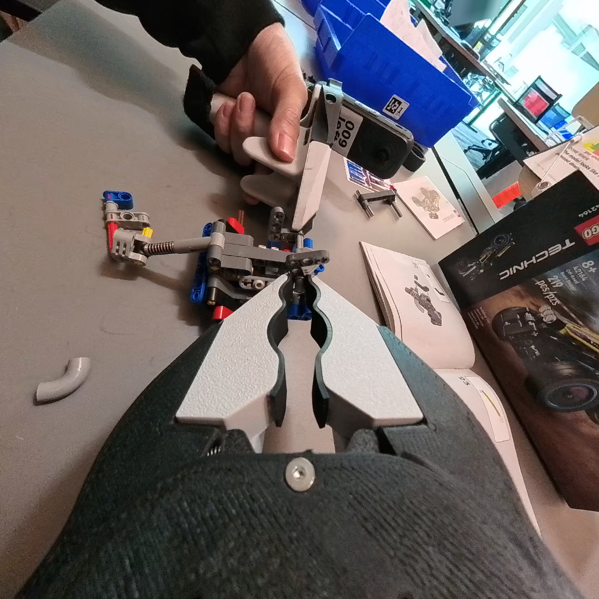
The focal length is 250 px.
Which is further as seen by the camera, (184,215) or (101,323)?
(184,215)

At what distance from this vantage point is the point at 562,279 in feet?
0.72

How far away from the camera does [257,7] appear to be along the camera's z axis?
7.25 inches

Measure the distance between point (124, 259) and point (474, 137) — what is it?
5.79 metres

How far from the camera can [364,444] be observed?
0.189 feet

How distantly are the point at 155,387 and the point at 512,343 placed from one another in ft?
1.02

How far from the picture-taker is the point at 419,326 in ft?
0.74

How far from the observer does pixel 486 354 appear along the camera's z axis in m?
0.27

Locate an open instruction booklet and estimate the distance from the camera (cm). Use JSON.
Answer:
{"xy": [418, 308], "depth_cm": 23.9}

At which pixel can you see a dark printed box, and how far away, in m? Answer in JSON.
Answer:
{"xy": [534, 308], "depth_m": 0.234}

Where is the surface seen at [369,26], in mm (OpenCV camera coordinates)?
(99, -390, 358)

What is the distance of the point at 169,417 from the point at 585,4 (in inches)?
273.46

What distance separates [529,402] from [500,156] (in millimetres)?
2547

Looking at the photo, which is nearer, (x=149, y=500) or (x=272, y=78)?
(x=149, y=500)

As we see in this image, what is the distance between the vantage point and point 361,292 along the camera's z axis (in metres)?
0.23

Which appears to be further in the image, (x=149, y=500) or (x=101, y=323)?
(x=101, y=323)

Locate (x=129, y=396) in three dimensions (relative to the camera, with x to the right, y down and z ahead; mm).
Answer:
(-82, 47, 122)

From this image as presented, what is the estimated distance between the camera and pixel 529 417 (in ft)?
0.79

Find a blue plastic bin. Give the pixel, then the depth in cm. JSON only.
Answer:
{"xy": [389, 68], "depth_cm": 40.7}

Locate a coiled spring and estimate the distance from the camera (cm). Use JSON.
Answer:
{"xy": [158, 248], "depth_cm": 14.0}

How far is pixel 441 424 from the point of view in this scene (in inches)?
2.45
